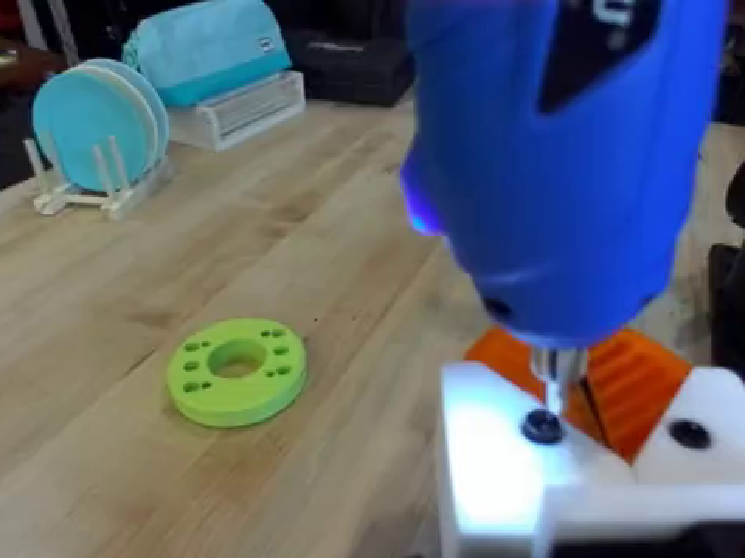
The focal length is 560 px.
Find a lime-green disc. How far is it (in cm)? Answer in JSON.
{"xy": [236, 371], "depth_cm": 39.5}
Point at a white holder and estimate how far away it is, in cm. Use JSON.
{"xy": [61, 194], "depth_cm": 57.3}
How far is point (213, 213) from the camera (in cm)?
58.1
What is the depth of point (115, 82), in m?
0.55
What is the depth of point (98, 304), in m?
0.45
